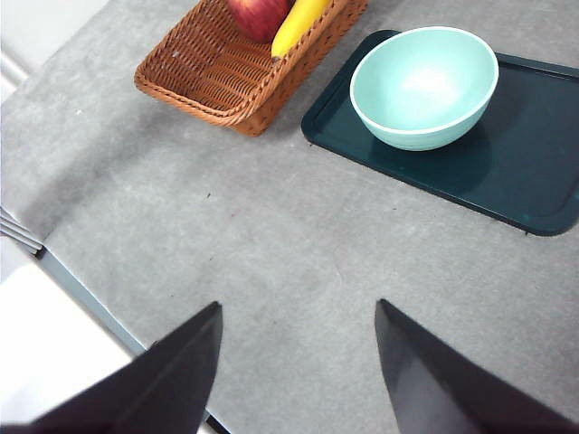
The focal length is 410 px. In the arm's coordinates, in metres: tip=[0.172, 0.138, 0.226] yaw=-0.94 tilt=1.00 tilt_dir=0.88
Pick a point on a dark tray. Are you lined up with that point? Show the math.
Dark tray: pixel (511, 171)
Spot straight below the gripper: (400, 412)
Error right in the picture ≈ 0.115 m
Error up in the picture ≈ 0.177 m
Picture right, in the arm's axes = (cos(yaw), sin(yaw)) = (cos(-0.94), sin(-0.94)) = (0.590, -0.808)
Picture up, in the arm's axes = (-sin(yaw), cos(yaw)) = (0.808, 0.590)
Move = error right × picture right + error up × picture up = 0.115 × (0.590, -0.808) + 0.177 × (0.808, 0.590) = (0.211, 0.012) m
Goal = tip + move = (0.172, 0.138) + (0.211, 0.012) = (0.383, 0.150) m
Length of the move = √(0.211² + 0.012²) = 0.211 m
Lined up (within 0.02 m)? 0.211 ≥ 0.02, so no
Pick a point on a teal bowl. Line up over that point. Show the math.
Teal bowl: pixel (422, 88)
Spot straight below the gripper: (400, 412)
Error right in the picture ≈ 0.062 m
Error up in the picture ≈ 0.283 m
Picture right, in the arm's axes = (cos(yaw), sin(yaw)) = (cos(-0.94), sin(-0.94)) = (0.590, -0.808)
Picture up, in the arm's axes = (-sin(yaw), cos(yaw)) = (0.808, 0.590)
Move = error right × picture right + error up × picture up = 0.062 × (0.590, -0.808) + 0.283 × (0.808, 0.590) = (0.265, 0.117) m
Goal = tip + move = (0.172, 0.138) + (0.265, 0.117) = (0.437, 0.255) m
Length of the move = √(0.265² + 0.117²) = 0.290 m
Lined up to begin with (within 0.02 m)? 0.290 ≥ 0.02, so no
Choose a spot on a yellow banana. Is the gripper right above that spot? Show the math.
Yellow banana: pixel (284, 41)
Spot straight below the gripper: (400, 412)
Error right in the picture ≈ -0.068 m
Error up in the picture ≈ 0.363 m
Picture right, in the arm's axes = (cos(yaw), sin(yaw)) = (cos(-0.94), sin(-0.94)) = (0.590, -0.808)
Picture up, in the arm's axes = (-sin(yaw), cos(yaw)) = (0.808, 0.590)
Move = error right × picture right + error up × picture up = -0.068 × (0.590, -0.808) + 0.363 × (0.808, 0.590) = (0.253, 0.269) m
Goal = tip + move = (0.172, 0.138) + (0.253, 0.269) = (0.425, 0.407) m
Length of the move = √(0.253² + 0.269²) = 0.369 m
Lined up (within 0.02 m)? 0.369 ≥ 0.02, so no
